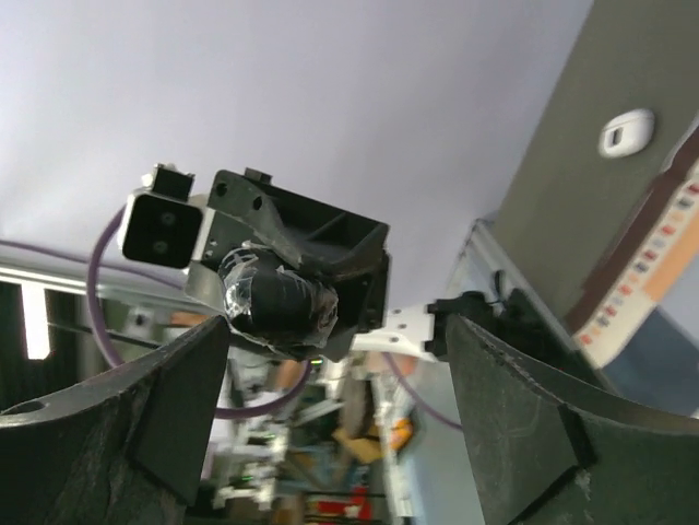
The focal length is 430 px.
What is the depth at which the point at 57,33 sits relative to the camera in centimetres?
60.2

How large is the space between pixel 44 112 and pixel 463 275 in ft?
2.467

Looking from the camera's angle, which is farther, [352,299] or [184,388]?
[352,299]

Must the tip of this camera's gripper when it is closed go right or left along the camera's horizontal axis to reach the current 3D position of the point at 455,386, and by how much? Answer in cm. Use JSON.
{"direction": "right", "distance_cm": 3.9}

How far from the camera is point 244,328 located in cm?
13.8

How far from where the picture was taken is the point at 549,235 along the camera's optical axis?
1.904ft

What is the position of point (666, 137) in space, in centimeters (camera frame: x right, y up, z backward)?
(31.7, 12.9, -42.3)

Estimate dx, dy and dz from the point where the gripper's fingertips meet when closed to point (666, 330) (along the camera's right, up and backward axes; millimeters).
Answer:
(292, -39, -234)

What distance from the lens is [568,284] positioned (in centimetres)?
52.5

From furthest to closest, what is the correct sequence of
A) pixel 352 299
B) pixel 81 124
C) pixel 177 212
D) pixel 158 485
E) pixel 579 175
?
pixel 81 124 → pixel 579 175 → pixel 177 212 → pixel 352 299 → pixel 158 485

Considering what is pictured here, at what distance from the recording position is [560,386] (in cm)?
8.7

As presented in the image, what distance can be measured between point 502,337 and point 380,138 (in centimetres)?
37.8

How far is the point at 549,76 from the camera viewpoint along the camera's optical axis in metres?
0.666

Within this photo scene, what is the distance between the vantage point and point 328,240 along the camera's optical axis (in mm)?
206

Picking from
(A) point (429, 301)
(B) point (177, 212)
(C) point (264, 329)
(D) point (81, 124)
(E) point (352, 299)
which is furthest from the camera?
(A) point (429, 301)

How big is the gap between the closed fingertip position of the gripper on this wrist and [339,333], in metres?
0.047

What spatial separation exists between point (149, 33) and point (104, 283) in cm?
44.9

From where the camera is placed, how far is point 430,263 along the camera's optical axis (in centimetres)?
83.7

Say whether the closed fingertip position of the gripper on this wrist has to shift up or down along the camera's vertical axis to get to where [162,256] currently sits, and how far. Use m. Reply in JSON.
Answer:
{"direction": "up", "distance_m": 0.026}

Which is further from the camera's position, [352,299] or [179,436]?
[352,299]

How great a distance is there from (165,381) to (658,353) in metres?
0.440

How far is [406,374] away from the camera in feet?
3.214

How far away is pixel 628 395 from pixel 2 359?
131.40 inches

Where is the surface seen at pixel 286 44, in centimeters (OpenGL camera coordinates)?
(-9.2, 32.7, -62.9)

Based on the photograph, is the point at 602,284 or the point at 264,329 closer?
the point at 264,329

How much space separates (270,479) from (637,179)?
362.1 centimetres

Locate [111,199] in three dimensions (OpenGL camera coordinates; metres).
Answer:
(-0.408, 0.114, -0.731)
